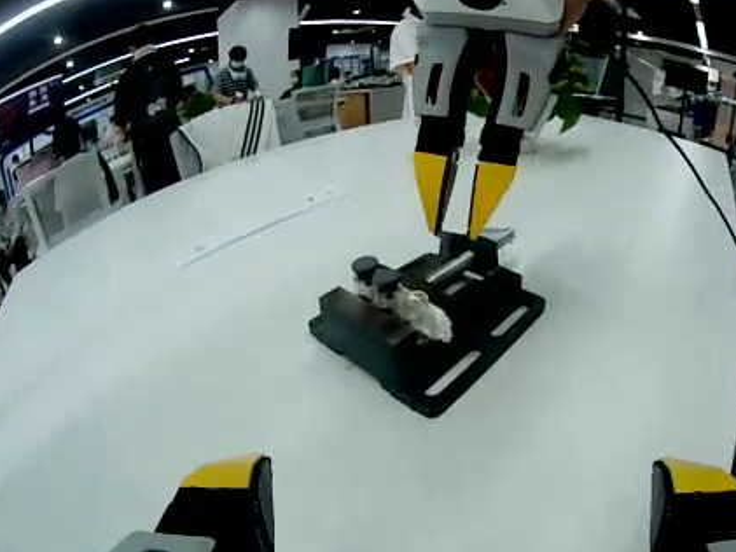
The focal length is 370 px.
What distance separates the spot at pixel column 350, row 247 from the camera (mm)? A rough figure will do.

about 426 millimetres

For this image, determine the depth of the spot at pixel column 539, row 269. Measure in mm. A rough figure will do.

about 338 millimetres

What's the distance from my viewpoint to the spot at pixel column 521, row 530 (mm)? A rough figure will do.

about 138 millimetres

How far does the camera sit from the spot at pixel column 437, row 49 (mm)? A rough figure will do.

about 184 millimetres

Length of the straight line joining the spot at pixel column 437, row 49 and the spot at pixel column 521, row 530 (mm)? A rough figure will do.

about 264 millimetres

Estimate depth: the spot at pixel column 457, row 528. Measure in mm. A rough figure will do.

about 147 millimetres

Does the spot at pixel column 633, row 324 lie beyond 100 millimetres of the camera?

yes

